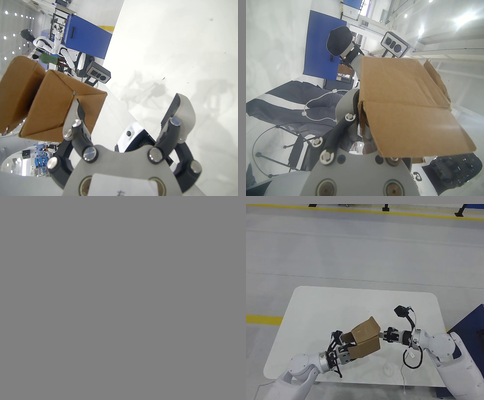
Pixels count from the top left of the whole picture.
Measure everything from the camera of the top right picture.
i need the depth for the spot at (445,60)
A rough figure will do. Don't use digits. Answer: Four hundred seven centimetres
Find the depth of the spot at (438,43). A rough figure will do. Don't use digits. Answer: Four hundred twenty-eight centimetres
So is the spot at (402,68) further from the camera than 5 centimetres, would you say? Answer yes or no. Answer: Yes
If I'm looking through this camera, how far away is the spot at (375,26)? A rough figure will do. Don't use digits. Answer: Five hundred fifty-eight centimetres
Give the range difference of the spot at (322,28) relative to the spot at (395,92). A rough figure will do. Don't use digits. Answer: Forty-four centimetres
Along the viewing direction, how far away is the spot at (441,25)? A rough figure will do. Don't use digits. Answer: Three hundred sixty-eight centimetres
What's the length of the vector from the spot at (438,43) to the spot at (375,26)? A rough figure will do. Don't use digits. Answer: Three hundred eighty-one centimetres
